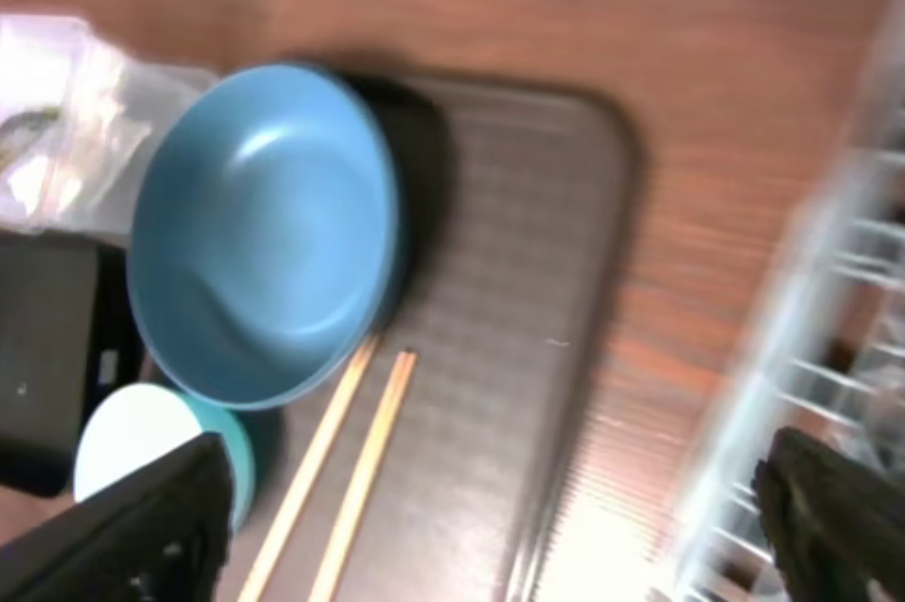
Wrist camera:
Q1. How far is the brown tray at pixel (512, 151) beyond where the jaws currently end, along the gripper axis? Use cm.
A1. 26.6 cm

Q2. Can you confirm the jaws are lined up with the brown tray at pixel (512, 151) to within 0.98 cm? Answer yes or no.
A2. No

